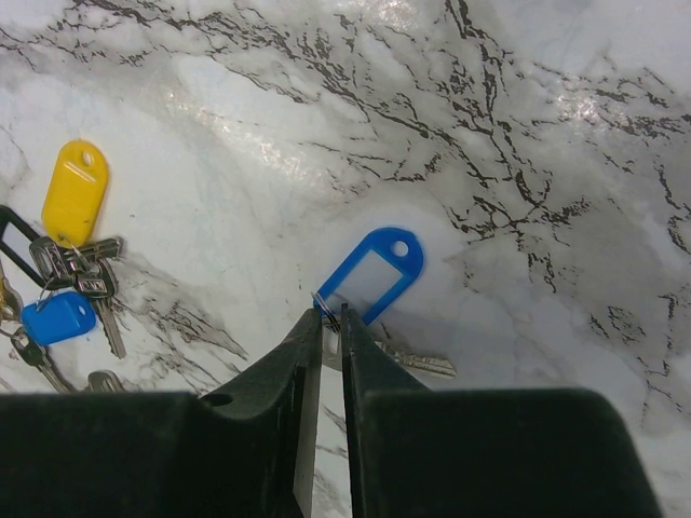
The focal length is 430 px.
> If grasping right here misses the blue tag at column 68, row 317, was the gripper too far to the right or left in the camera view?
Right
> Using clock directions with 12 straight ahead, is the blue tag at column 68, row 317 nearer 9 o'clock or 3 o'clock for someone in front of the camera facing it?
3 o'clock
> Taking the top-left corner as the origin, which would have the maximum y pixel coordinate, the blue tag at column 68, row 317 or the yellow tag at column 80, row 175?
The blue tag
